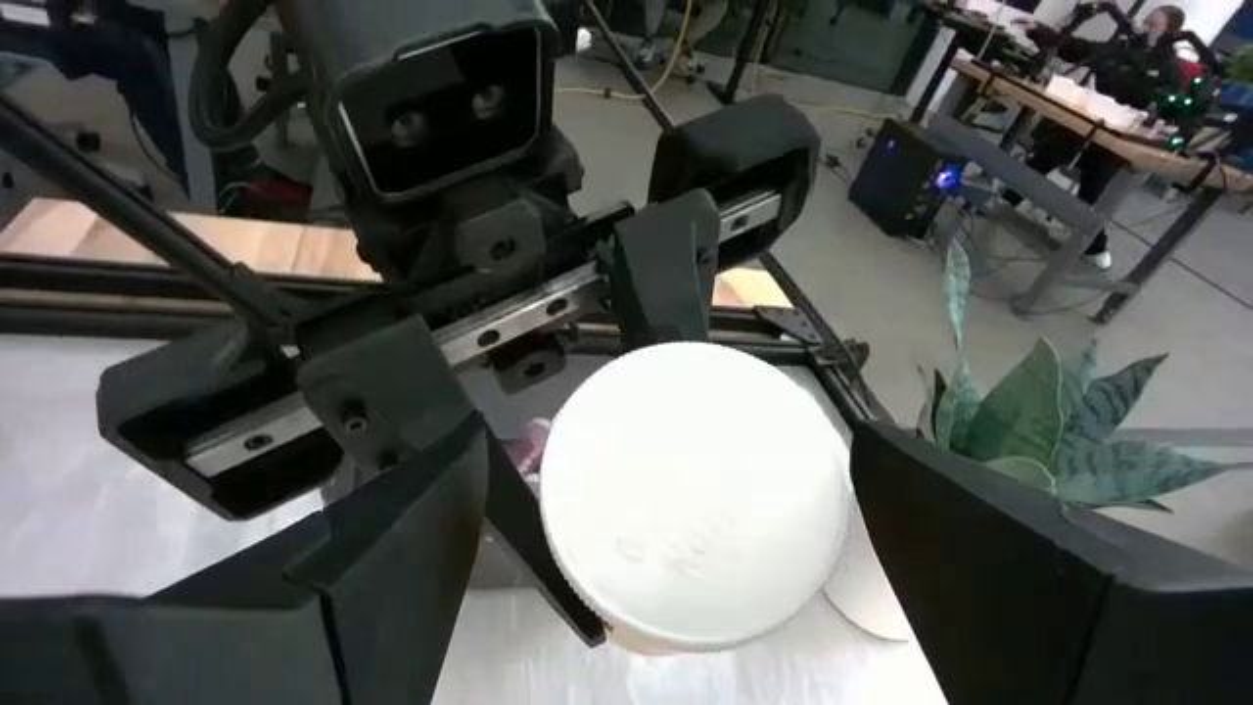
### How much jaw opening does the white cap located at x=697, y=492 require in centimeters? Leave out the unit.
4.4

### What distance separates the white cap located at x=697, y=492 from the camera in centimeters? Leave out the unit.
9.3

